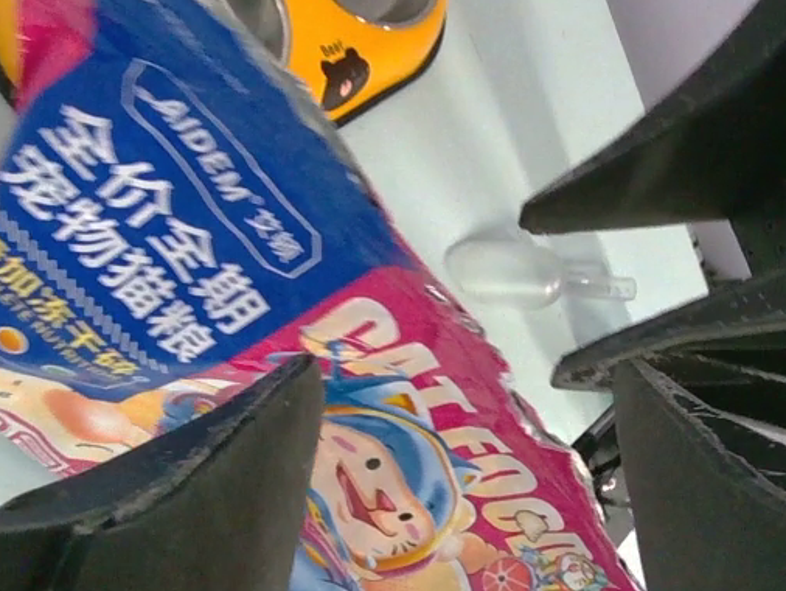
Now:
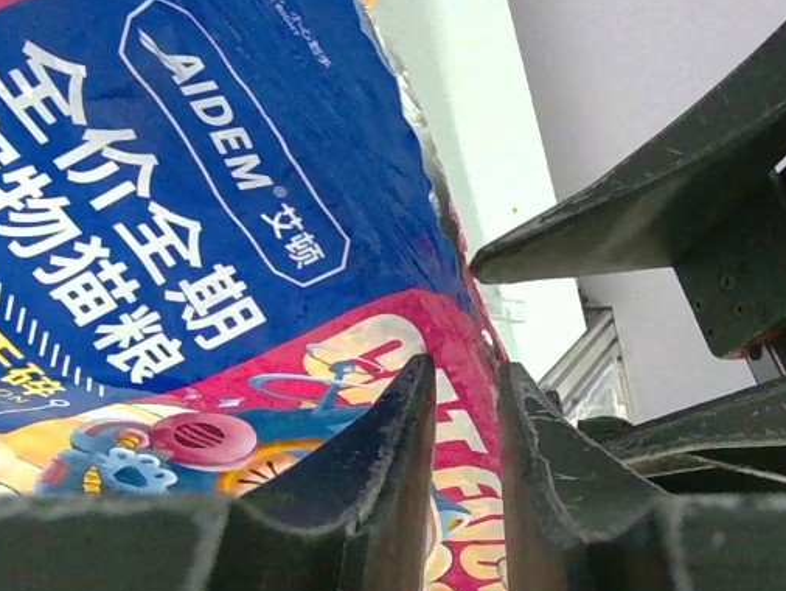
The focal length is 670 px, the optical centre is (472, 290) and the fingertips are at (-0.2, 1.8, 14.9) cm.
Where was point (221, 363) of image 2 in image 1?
[241, 344]
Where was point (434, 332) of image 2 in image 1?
[401, 310]
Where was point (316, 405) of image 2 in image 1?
[329, 376]
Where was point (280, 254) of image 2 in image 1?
[268, 251]
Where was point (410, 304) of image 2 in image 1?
[377, 286]
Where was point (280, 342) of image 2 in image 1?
[280, 326]
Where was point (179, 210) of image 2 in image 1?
[192, 222]
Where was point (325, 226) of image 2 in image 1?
[297, 225]
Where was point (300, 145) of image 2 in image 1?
[261, 160]
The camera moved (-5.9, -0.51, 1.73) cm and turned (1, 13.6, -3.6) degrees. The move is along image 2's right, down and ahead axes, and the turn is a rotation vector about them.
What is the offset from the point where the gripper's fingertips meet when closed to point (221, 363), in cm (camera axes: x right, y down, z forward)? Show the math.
In image 1: (241, 344)
Lens distortion: small
Corrected for the turn = (241, 344) rotated by (-1, -13.6, 3.6) degrees = (39, 341)
Disparity in x = 39 - 221 = -182 px
Pixels from centre = 39 - 472 = -433 px
Depth = (focal length * move right - pixels from centre * move ahead) / disparity = (670 * (-5.9) - (-433) * 1.73) / (-182) = (-3953 - (-749.09)) / (-182) = -3203.91 / (-182) = 17.6 cm
Right of the camera = (x - centre x) * depth / focal length = (221 - 472) * 17.6 / 670 = -6.6 cm
Down from the camera = (y - centre y) * depth / focal length = (363 - 290) * 17.6 / 670 = 1.9 cm
From the fingertips = (right, down, depth) - fingertips = (-6.6, 1.9, 17.6) - (-0.2, 1.8, 14.9) = (-6.4, 0.1, 2.7) cm
Between the fingers? no
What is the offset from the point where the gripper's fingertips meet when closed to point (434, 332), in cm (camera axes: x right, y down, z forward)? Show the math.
In image 1: (401, 310)
Lens distortion: small
Corrected for the turn = (401, 310) rotated by (-1, -13.6, 3.6) degrees = (231, 313)
Disparity in x = 231 - 434 = -203 px
Pixels from centre = 231 - 472 = -241 px
Depth = (focal length * move right - pixels from centre * move ahead) / disparity = (670 * (-5.9) - (-241) * 1.73) / (-203) = (-3953 - (-416.93)) / (-203) = -3536.07 / (-203) = 17.4 cm
Right of the camera = (x - centre x) * depth / focal length = (434 - 472) * 17.4 / 670 = -1.0 cm
Down from the camera = (y - centre y) * depth / focal length = (332 - 290) * 17.4 / 670 = 1.1 cm
From the fingertips = (right, down, depth) - fingertips = (-1.0, 1.1, 17.4) - (-0.2, 1.8, 14.9) = (-0.8, -0.7, 2.5) cm
Between the fingers? no
